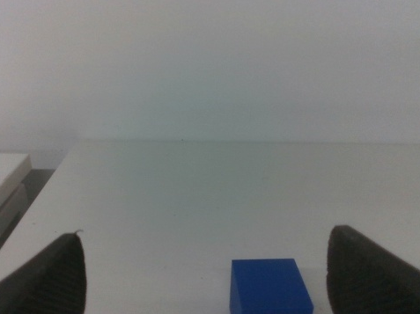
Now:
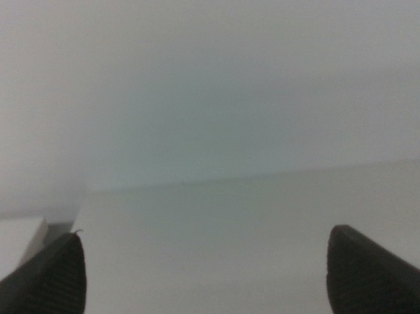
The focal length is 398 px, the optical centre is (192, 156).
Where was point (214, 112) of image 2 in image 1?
[226, 63]
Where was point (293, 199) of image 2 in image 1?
[300, 166]
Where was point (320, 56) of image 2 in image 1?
[349, 14]
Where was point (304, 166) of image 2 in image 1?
[314, 139]
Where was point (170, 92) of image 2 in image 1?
[182, 34]
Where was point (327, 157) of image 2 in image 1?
[340, 131]
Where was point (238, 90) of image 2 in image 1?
[256, 41]
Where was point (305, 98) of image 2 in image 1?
[326, 61]
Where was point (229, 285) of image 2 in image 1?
[223, 236]
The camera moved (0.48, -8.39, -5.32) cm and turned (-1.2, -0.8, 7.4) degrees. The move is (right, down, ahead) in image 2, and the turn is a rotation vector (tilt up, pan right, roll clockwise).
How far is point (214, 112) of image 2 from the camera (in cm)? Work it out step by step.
In image 1: (226, 63)
Lens distortion: small
With the camera's turn undone = (226, 63) rotated by (1.2, 0.8, -7.4) degrees = (219, 50)
Parallax in y = 50 - 112 = -62 px
Pixels from centre = 50 - 156 = -106 px
Depth = (focal length · move down - pixels from centre · move ahead) / parallax = (398 · (-8.39) - (-106) · (-5.32)) / (-62) = (-3339.22 - 563.92) / (-62) = -3903.14 / (-62) = 63.0 cm
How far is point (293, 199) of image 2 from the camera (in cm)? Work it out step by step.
In image 1: (300, 166)
Lens distortion: small
With the camera's turn undone = (300, 166) rotated by (1.2, 0.8, -7.4) degrees = (306, 143)
Parallax in y = 143 - 199 = -56 px
Pixels from centre = 143 - 156 = -13 px
Depth = (focal length · move down - pixels from centre · move ahead) / parallax = (398 · (-8.39) - (-13) · (-5.32)) / (-56) = (-3339.22 - 69.16) / (-56) = -3408.38 / (-56) = 60.9 cm
